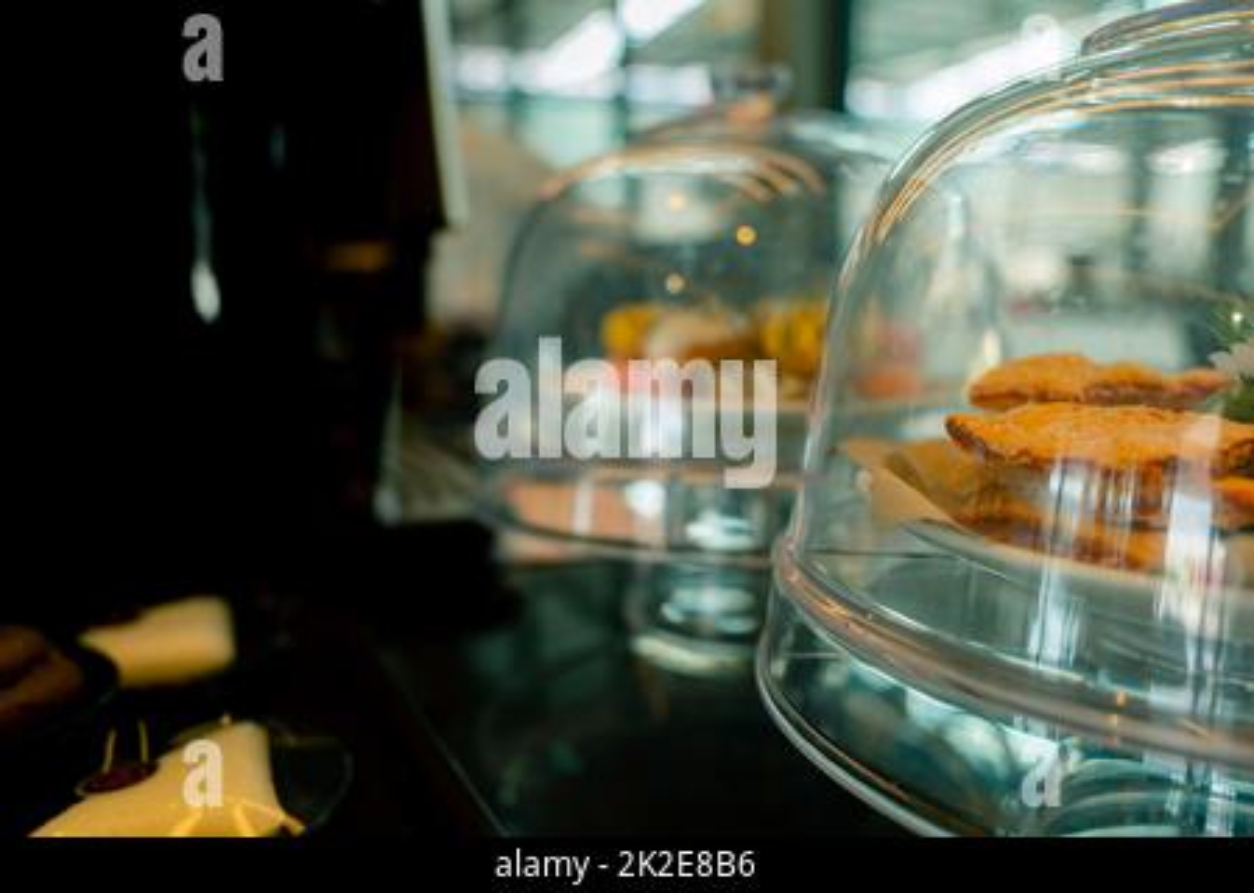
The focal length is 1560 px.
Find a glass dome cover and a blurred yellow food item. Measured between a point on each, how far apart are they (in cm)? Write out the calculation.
Glass dome cover: at (677, 302), depth ~ 89.3 cm
Blurred yellow food item: at (794, 336), depth ~ 85.9 cm
Offset across the image ~ 6.7 cm
Depth offset = 89.3 - 85.9 = 3.4 cm
Straight-line distance = sqrt(offset across the image**2 + depth offset**2) = sqrt(6.7**2 + 3.4**2) = 7.5 cm
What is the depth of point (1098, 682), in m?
0.515
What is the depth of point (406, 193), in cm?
98.3
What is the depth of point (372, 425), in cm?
102.1
